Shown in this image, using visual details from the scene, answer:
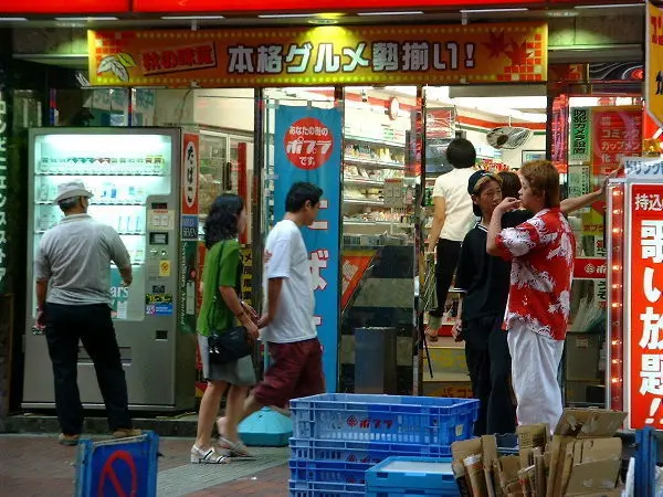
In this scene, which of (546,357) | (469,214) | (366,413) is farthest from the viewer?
(469,214)

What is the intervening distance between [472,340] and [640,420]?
1337 millimetres

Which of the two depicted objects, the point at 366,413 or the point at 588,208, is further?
the point at 588,208

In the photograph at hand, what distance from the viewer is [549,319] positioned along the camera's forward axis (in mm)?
7480

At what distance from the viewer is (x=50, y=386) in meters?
11.5

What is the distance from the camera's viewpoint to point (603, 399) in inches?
417

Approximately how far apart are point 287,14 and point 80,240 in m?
2.30

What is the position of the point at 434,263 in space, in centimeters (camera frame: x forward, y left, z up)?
(1112, -84, -12)

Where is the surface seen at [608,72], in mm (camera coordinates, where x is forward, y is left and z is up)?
(10656, -2146, 1366)

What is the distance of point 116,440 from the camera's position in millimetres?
5637

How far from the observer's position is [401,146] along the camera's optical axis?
11.1 meters

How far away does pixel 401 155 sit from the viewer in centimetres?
1105

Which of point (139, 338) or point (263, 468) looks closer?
point (263, 468)

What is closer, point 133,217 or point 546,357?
point 546,357

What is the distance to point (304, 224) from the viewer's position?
9.50 m

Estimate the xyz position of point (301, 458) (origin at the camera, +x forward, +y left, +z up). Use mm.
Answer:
(6027, 133, -923)

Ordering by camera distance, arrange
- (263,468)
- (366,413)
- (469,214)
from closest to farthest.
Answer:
(366,413) → (263,468) → (469,214)

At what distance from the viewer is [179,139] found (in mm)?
11195

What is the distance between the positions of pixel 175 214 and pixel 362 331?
186 centimetres

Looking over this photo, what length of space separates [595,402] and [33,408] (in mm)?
4630

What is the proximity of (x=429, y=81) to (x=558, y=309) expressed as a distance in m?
3.64

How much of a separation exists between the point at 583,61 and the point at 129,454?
6.18 metres

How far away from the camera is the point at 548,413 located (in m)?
7.43
